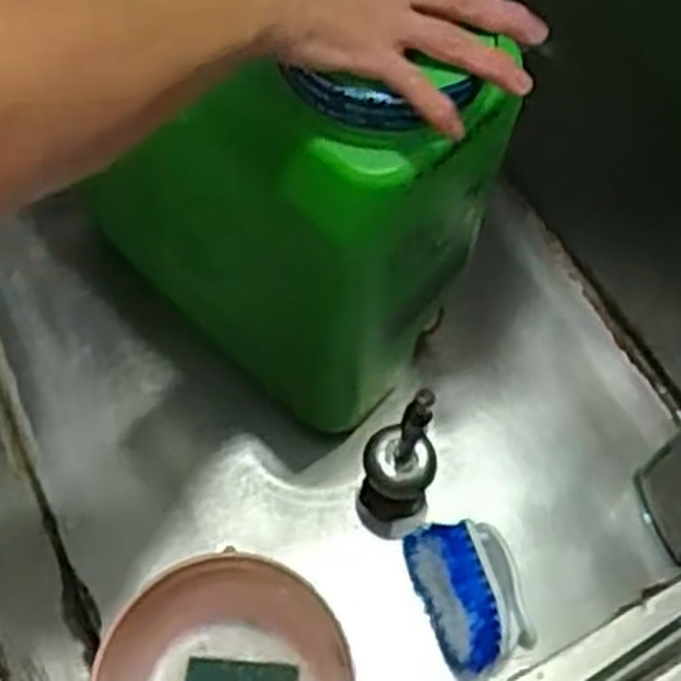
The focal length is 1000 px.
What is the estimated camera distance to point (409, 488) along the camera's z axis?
0.781m

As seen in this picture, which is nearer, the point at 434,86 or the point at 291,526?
the point at 434,86

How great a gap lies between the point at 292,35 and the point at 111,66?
15.9 cm

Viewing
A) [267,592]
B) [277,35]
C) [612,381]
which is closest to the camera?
[277,35]

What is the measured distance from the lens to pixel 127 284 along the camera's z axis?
36.62 inches

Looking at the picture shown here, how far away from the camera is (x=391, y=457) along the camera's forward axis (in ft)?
2.548

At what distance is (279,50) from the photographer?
18.86 inches

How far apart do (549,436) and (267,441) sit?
0.248 meters

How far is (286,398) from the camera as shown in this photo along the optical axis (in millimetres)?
859

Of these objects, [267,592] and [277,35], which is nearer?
[277,35]

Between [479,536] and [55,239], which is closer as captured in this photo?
[479,536]

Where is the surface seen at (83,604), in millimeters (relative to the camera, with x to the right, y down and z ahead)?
(-201, 204, 813)

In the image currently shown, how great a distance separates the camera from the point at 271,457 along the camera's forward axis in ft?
2.887

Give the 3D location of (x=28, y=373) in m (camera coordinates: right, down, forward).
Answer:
(-0.282, 0.029, 0.913)

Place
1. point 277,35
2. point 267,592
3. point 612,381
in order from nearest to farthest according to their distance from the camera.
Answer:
point 277,35 → point 267,592 → point 612,381

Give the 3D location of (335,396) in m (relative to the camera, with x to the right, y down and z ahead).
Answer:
(-0.004, 0.043, 0.796)

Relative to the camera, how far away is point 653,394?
919mm

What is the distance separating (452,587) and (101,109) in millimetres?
540

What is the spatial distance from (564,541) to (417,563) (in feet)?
0.421

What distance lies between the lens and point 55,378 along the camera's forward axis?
0.913m

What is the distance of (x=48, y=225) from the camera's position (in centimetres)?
95.2

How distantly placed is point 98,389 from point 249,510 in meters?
0.174

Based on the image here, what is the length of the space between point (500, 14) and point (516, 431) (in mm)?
459
